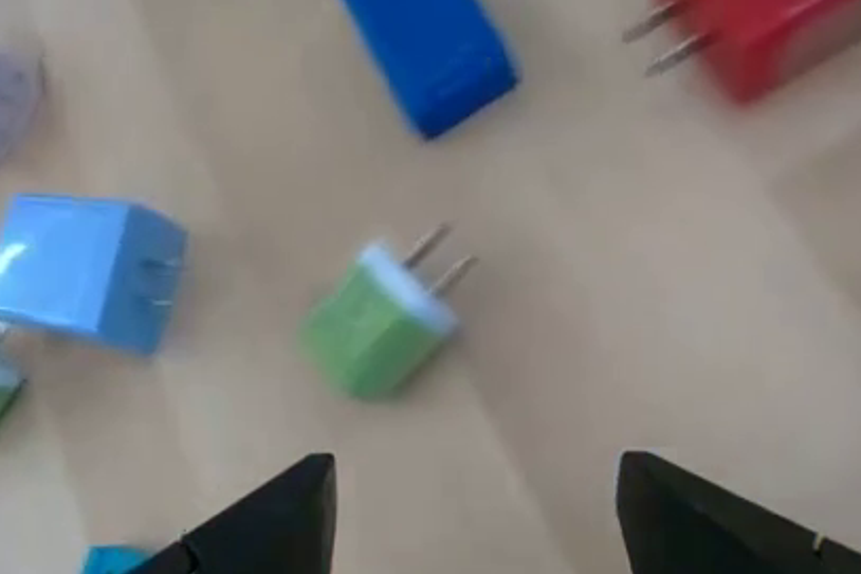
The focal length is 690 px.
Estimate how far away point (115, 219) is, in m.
0.217
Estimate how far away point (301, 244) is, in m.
0.224
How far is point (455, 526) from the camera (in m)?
0.190
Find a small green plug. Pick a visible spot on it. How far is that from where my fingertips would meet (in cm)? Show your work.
Where the fingertips would meet: at (487, 483), depth ≈ 10.9 cm
Small green plug: at (375, 329), depth ≈ 18.0 cm
Forward = object depth − fingertip depth = 18.0 − 10.9 = 7.1 cm
Right of the fingertips ≈ -2.2 cm
Down from the fingertips ≈ -2.8 cm
Distance = √(forward² + right² + down²) = √(7.1² + (-2.2)² + (-2.8)²) = 7.9 cm
